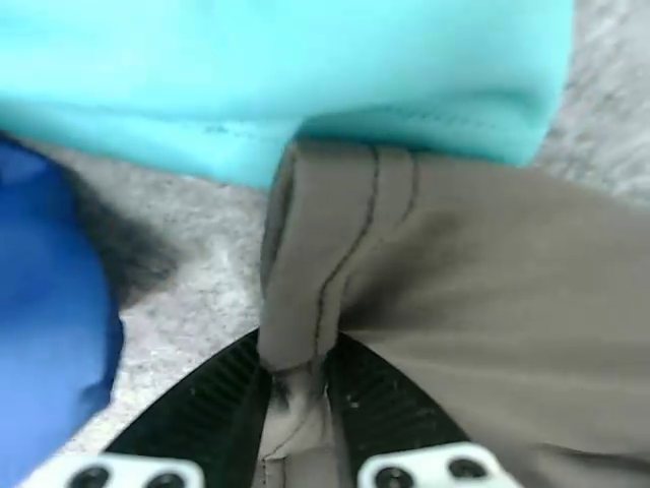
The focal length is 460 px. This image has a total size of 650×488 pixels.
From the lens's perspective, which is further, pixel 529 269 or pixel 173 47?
pixel 529 269

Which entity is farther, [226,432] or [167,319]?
[167,319]

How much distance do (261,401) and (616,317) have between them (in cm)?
8.9

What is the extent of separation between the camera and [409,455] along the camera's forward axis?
0.242 ft

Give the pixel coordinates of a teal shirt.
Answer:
(284, 72)

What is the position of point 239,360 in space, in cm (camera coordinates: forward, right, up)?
(10.1, -1.6, -2.6)

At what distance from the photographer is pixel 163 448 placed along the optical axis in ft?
0.26

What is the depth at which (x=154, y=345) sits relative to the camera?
4.56 inches

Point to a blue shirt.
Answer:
[41,304]

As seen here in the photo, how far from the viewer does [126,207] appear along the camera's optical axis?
8.7 cm

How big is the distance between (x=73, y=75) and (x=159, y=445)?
0.06 m

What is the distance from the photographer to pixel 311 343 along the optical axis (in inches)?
4.26

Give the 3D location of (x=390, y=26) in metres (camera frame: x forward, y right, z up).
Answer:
(0.066, 0.011, 0.030)

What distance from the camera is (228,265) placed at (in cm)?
9.7

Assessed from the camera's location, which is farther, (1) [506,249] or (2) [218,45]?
(1) [506,249]

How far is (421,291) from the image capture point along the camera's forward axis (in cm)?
11.2

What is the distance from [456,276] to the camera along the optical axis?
10.9 cm

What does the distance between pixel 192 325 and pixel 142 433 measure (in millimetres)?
32
